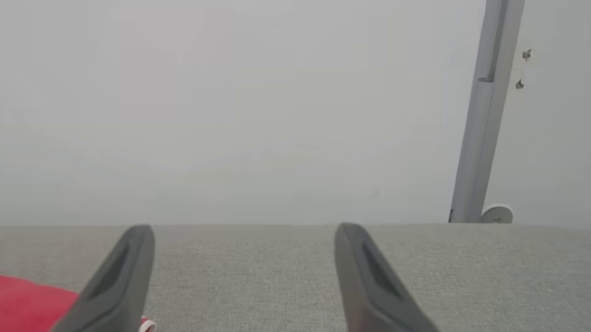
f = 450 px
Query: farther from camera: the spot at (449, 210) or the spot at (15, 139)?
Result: The spot at (449, 210), it's more distant.
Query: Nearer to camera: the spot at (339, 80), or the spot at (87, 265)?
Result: Looks like the spot at (87, 265).
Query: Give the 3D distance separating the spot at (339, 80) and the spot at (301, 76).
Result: I'd say 4.6 cm.
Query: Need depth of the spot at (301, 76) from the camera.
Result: I'd say 54.2 cm.
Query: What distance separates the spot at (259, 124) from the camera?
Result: Estimated at 56.0 cm.
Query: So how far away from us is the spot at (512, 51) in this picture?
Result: About 61.8 cm from the camera.
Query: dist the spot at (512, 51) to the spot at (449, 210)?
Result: Close to 22.2 cm.
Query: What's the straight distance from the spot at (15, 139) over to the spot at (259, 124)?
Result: Looks like 31.7 cm.
